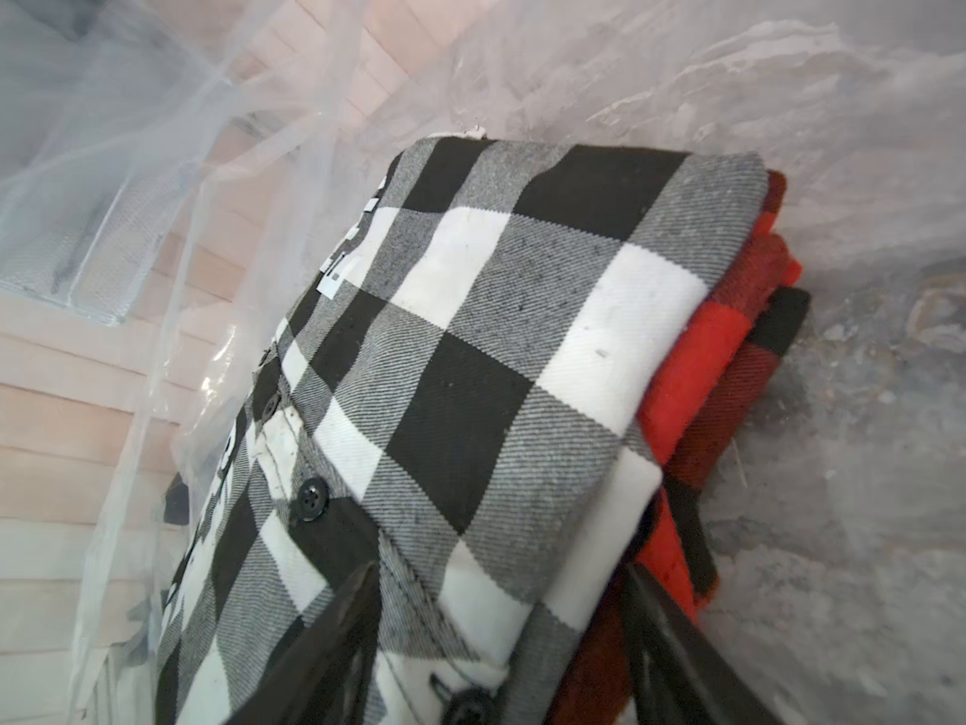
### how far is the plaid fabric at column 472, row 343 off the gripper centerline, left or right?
1.1 cm left

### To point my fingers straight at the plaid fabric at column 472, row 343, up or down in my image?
up

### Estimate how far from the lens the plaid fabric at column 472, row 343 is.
12.3 cm

